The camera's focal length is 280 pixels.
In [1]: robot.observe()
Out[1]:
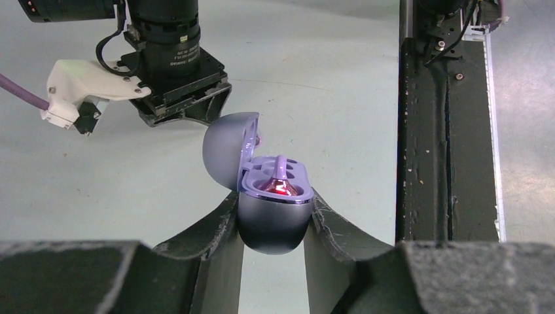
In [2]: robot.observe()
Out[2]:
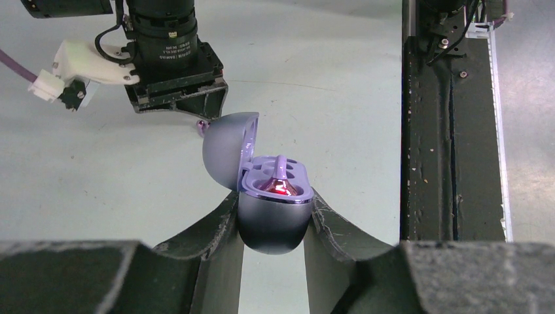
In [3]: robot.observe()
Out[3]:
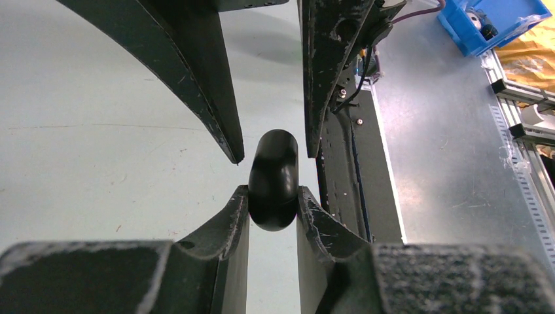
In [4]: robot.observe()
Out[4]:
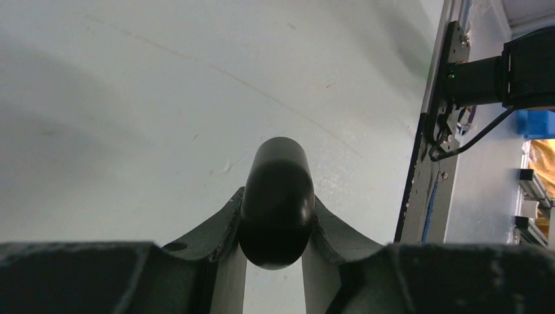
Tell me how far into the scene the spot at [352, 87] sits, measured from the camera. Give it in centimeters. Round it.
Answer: 29
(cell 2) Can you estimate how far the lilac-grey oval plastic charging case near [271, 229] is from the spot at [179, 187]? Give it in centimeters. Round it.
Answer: 31
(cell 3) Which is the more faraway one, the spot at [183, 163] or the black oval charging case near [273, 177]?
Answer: spot at [183, 163]
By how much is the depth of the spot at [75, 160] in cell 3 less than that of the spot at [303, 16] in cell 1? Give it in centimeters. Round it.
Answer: 16
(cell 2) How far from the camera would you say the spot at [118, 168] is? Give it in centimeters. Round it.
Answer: 39
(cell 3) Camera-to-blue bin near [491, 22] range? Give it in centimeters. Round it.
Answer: 74
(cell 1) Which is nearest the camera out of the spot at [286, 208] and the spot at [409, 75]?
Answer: spot at [286, 208]
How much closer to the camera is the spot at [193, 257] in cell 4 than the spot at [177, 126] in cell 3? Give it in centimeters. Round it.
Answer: 29
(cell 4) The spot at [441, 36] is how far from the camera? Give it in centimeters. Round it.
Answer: 42
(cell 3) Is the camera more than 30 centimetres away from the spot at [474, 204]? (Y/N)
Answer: Y.
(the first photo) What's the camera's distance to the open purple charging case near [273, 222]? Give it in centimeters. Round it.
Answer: 10
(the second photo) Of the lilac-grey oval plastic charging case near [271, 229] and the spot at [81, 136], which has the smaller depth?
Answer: lilac-grey oval plastic charging case near [271, 229]
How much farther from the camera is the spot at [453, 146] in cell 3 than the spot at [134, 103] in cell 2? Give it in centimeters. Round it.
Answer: 26
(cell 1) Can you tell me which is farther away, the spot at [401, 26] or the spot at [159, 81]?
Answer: spot at [401, 26]
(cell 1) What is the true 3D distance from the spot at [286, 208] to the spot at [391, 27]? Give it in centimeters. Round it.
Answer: 45
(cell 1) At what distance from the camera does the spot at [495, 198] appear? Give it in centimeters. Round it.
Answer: 36
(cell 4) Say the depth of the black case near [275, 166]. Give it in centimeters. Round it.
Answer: 10
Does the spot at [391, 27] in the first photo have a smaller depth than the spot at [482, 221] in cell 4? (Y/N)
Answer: Y.
